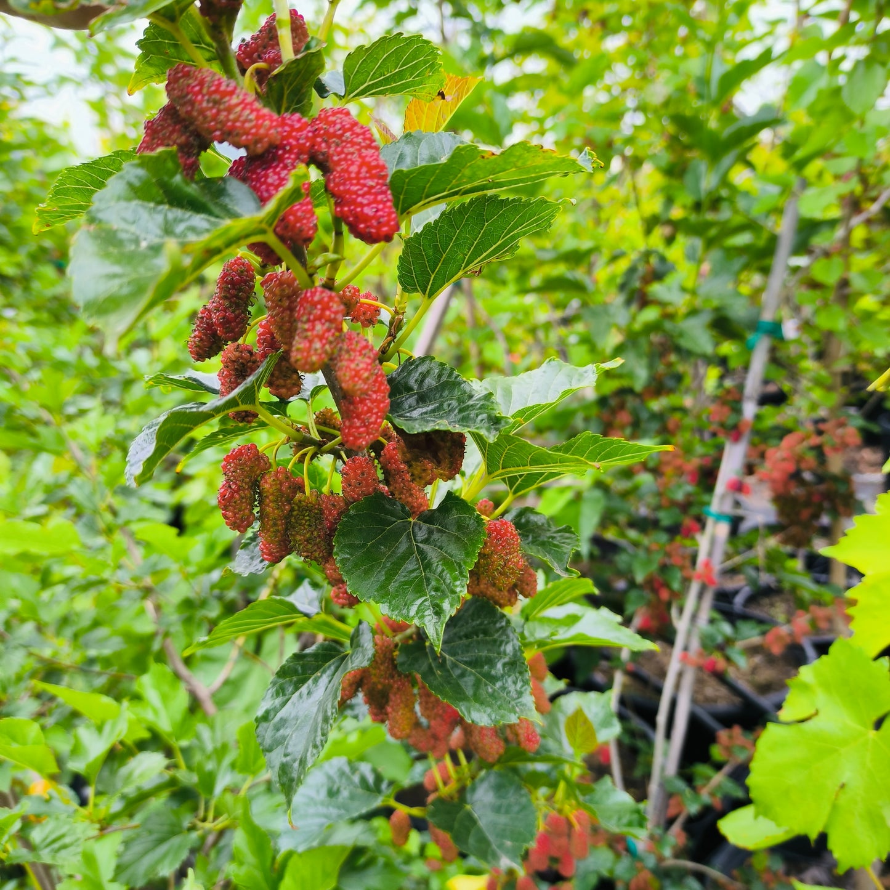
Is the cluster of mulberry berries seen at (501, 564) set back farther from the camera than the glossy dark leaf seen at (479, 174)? Yes.
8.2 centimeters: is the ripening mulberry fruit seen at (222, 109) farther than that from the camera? Yes.
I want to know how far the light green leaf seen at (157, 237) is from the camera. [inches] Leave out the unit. 7.2
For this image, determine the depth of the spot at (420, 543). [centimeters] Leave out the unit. 24.7
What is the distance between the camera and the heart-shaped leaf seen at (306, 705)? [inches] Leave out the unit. 10.6
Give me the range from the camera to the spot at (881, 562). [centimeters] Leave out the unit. 29.4
